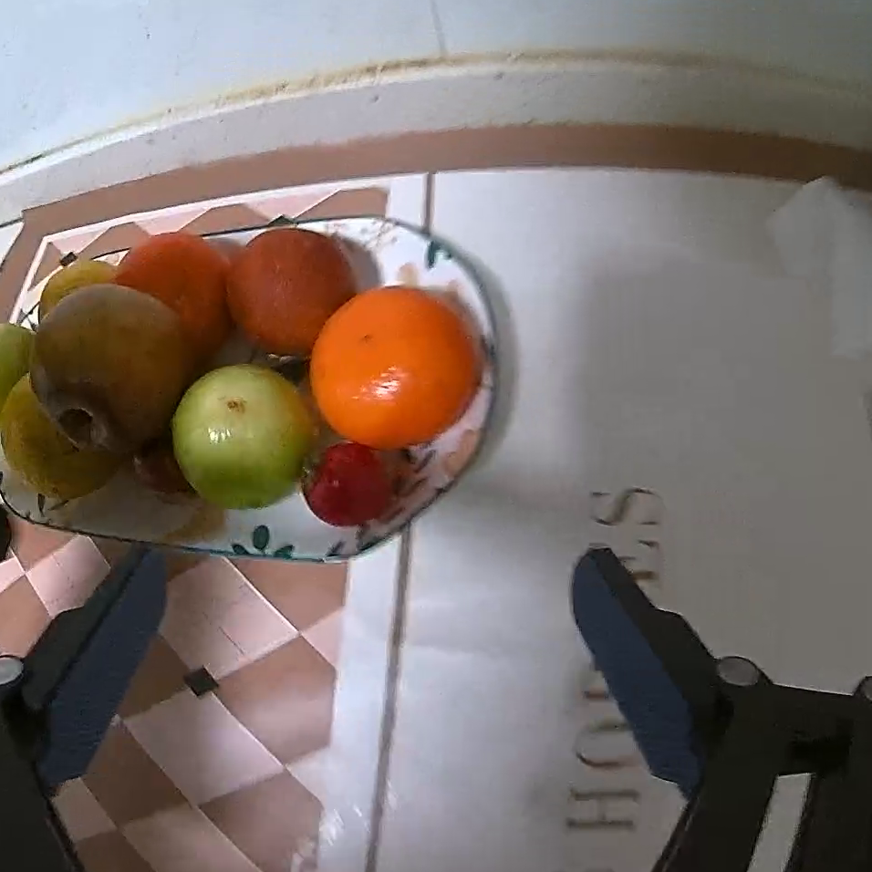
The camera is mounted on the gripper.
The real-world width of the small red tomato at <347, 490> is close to 3.0cm.
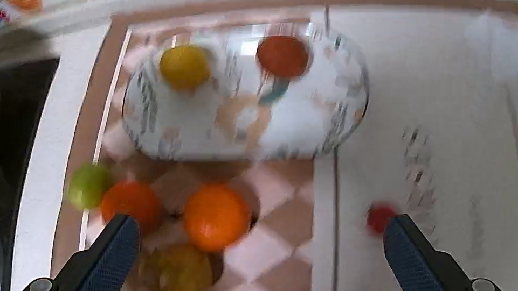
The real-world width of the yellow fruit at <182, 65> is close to 5.2cm.
